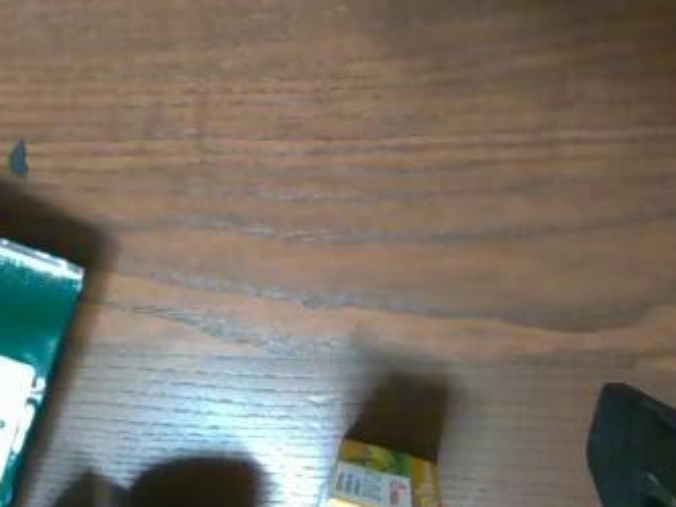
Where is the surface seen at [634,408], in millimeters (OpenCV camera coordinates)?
(38, 20, 93)

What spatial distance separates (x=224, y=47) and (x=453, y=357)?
155mm

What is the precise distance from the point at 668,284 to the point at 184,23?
213 mm

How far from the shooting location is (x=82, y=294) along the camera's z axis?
27.9cm

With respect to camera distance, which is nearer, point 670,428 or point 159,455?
point 670,428

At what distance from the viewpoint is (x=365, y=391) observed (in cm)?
27.2

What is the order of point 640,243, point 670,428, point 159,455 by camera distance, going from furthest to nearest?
point 159,455 → point 640,243 → point 670,428

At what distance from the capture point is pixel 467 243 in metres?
0.265

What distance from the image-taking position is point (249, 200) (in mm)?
271

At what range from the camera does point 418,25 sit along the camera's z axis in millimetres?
261

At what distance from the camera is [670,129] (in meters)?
0.257

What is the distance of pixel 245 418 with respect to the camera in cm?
27.7

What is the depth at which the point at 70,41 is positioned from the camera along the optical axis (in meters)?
0.272

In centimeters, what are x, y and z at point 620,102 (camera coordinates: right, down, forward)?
(10.3, -5.6, 25.7)

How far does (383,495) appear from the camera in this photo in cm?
23.1

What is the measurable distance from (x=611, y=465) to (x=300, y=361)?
0.601ft

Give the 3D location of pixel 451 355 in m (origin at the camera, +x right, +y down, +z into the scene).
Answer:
(0.043, 0.039, 0.268)

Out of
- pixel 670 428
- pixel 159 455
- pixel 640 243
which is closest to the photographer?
pixel 670 428

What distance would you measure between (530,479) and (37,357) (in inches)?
7.74

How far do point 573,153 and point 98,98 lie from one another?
0.193 m

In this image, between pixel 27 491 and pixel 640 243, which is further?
pixel 27 491

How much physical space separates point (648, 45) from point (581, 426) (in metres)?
0.143
